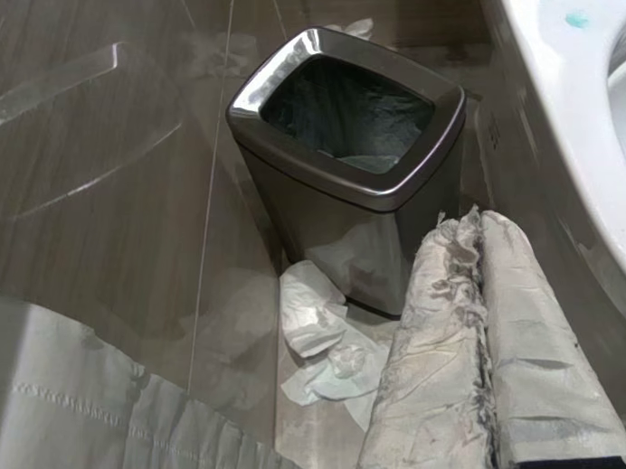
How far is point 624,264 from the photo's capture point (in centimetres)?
36.0

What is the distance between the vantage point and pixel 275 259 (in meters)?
0.88

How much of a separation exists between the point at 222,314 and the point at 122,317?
0.20 metres

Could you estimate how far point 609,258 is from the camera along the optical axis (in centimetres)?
37.4

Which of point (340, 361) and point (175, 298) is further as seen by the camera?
point (340, 361)

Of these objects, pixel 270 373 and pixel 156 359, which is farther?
pixel 270 373

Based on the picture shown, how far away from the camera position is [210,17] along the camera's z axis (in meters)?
0.74

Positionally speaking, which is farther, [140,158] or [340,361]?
[340,361]

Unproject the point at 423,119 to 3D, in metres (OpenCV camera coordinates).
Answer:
(0.129, -0.134, 0.682)

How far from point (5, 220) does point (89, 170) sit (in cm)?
9.5

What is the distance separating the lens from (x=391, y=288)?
760mm

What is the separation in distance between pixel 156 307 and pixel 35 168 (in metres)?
0.15

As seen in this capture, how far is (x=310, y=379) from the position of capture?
2.560ft

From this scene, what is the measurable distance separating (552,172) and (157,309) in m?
0.33

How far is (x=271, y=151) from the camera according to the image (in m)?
0.65

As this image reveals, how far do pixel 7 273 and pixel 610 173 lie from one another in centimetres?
38.3

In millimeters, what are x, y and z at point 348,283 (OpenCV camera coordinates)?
(49, 68, 803)

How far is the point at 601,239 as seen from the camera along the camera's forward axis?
37.9 cm

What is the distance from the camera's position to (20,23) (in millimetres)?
378

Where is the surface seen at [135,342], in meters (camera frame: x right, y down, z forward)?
(-0.124, 0.077, 0.437)

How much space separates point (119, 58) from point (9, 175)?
186 mm
